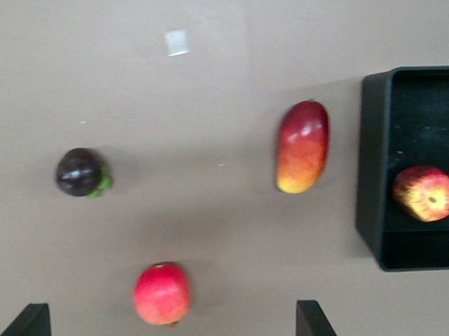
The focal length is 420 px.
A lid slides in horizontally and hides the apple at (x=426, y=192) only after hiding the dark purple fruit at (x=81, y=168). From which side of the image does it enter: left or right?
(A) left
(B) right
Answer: A
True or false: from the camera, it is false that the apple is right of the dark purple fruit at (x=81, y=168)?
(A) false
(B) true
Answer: A
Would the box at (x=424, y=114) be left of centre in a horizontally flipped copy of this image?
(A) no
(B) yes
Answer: B
